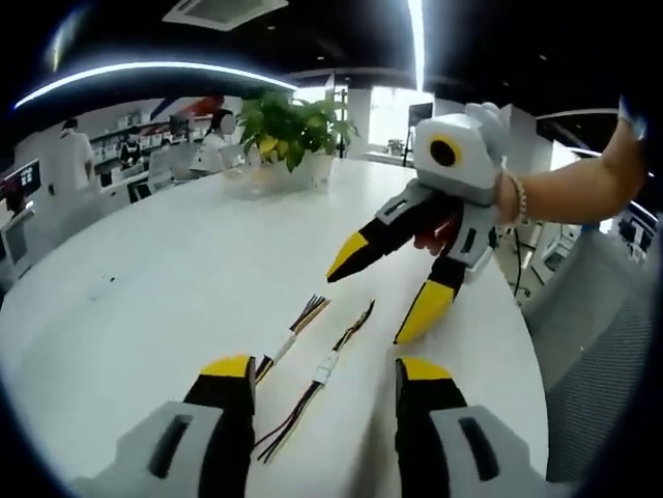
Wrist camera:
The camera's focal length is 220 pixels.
### How much more depth does pixel <500, 325> have than pixel <371, 361>? Report lengths in inches. Round it.
I'd say 1 inch.

### How much more depth does pixel <284, 251> have than pixel <371, 227>? Report lengths in inches. Round it.
I'd say 5 inches.

### How much more depth does pixel <188, 108> have than pixel <312, 225>? Report lengths in inches. Round it.
I'd say 135 inches.

